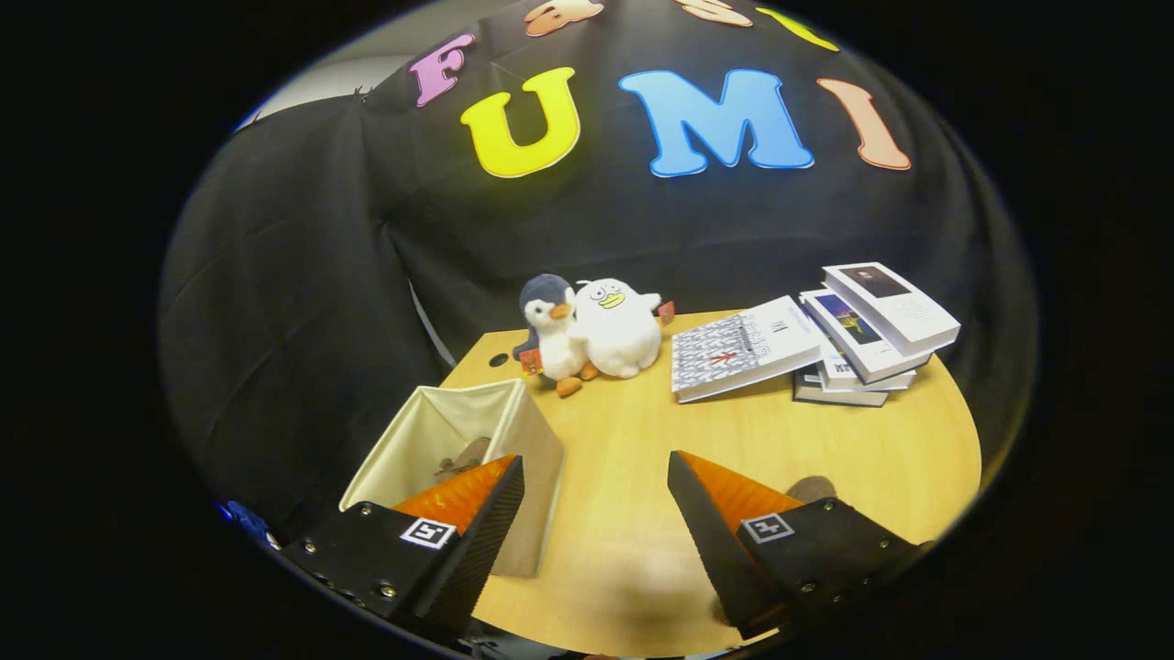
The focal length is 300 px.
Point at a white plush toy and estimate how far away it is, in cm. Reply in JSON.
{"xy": [617, 328], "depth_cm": 51.3}
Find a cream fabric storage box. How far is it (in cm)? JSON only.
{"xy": [446, 418], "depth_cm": 41.2}
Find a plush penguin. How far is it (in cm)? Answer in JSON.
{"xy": [548, 294], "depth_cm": 49.8}
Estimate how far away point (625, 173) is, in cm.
53.1
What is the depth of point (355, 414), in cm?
70.3
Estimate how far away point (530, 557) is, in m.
0.27
